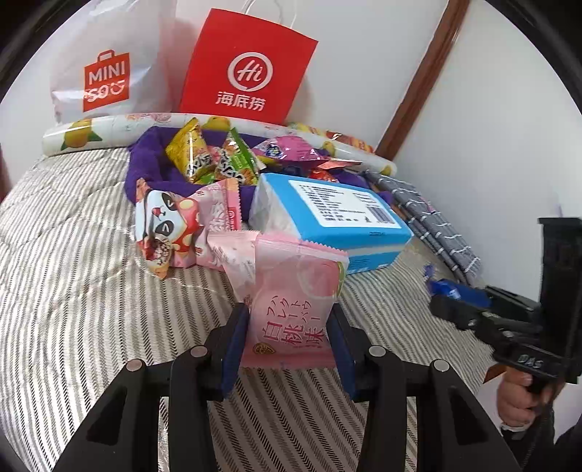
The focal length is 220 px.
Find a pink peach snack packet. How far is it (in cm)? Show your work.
Location: (300, 277)
Edge pixels: (252, 299), (331, 308)
Size in the image = √((331 - 252)² + (308 - 299)²) = 80 px
Actual size ≈ 3.9 cm
Distance = focal length · actual size / size in the image = 220 · 3.9 / 80 = 10.7 cm
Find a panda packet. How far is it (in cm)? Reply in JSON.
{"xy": [172, 225], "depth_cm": 12.8}
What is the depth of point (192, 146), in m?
0.225
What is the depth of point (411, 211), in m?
0.382
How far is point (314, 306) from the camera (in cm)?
10.6
